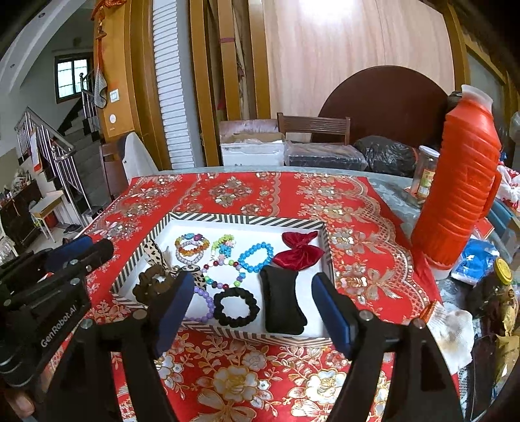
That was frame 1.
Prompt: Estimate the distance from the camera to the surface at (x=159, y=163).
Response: 123.8 centimeters

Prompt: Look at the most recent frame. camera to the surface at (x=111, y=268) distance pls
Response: 33.2 centimeters

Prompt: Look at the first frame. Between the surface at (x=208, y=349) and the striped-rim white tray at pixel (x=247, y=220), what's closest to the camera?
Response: the surface at (x=208, y=349)

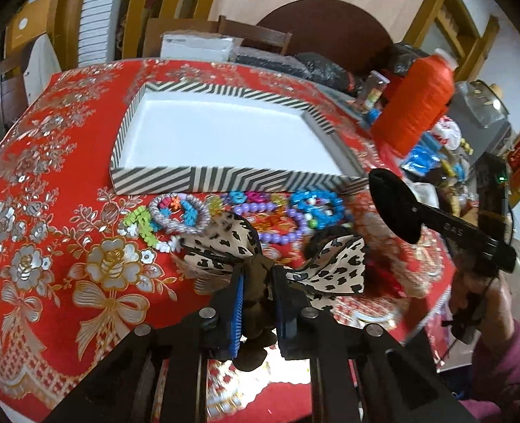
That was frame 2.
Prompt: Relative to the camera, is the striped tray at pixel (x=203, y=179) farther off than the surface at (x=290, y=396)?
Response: yep

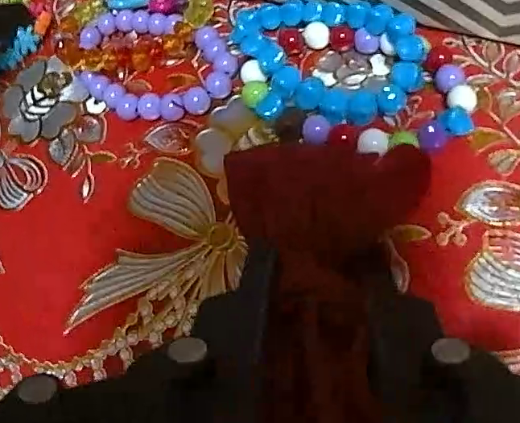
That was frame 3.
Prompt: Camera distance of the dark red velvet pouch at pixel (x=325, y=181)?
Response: 13.0 centimeters

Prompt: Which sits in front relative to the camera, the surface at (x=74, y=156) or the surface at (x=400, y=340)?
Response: the surface at (x=400, y=340)

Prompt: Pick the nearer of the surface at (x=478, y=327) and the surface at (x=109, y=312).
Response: the surface at (x=478, y=327)

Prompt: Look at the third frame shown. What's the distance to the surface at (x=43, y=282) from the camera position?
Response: 15.4 centimeters

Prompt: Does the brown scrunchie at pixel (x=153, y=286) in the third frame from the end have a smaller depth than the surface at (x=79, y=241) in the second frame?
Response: nope

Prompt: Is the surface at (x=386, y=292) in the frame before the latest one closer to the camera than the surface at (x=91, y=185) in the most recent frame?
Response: nope

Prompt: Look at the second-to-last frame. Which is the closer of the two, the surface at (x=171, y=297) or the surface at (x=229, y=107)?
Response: the surface at (x=171, y=297)

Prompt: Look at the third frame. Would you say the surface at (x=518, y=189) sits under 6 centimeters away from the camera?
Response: nope

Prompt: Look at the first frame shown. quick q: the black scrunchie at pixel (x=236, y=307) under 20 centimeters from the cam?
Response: nope

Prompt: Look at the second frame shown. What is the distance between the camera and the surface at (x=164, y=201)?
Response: 18.5 centimeters

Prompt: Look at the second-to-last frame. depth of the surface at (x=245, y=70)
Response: 54.8 centimeters

